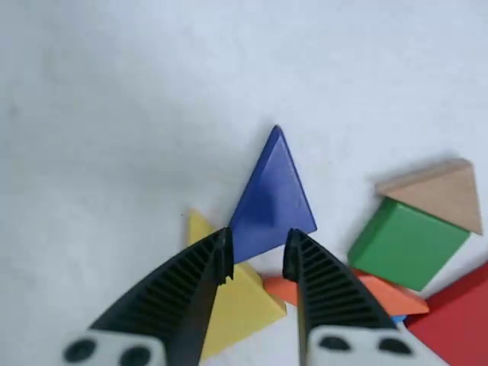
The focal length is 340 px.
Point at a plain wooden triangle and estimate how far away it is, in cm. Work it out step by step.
Pixel: (439, 191)
Edge pixels: (427, 212), (447, 159)
Size in the image = √((447 − 427)² + (212 − 159)²) = 57 px
Actual size ≈ 2.2 cm
Distance = focal length × actual size / size in the image = 340 × 2.2 / 57 = 13.1 cm
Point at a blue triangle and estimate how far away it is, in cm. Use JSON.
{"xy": [271, 195], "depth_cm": 14.4}
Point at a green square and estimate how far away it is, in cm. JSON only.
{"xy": [409, 244], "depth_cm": 14.6}
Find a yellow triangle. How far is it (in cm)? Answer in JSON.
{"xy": [237, 301], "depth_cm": 16.9}
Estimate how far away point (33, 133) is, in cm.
13.8
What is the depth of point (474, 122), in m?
0.130
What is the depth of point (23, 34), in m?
0.122
